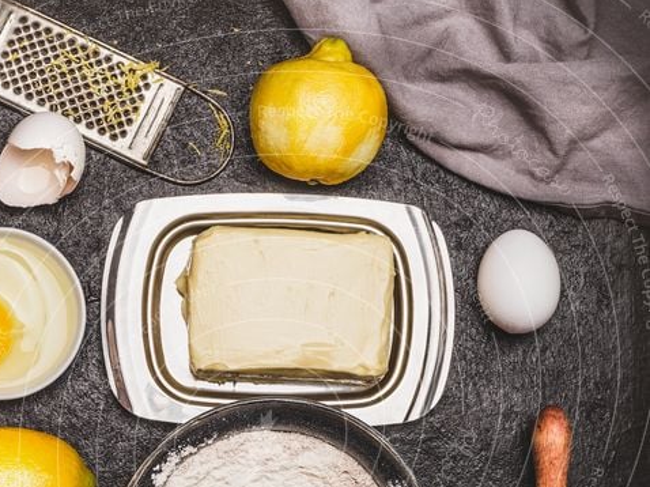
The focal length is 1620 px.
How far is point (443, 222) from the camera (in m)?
0.885
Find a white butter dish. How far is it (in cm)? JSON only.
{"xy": [166, 329], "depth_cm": 86.8}
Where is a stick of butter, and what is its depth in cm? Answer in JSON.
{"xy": [288, 302], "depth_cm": 84.8}
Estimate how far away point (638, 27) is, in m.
0.875
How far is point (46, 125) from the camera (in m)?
0.850
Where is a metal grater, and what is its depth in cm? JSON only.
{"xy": [80, 85], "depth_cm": 87.6}
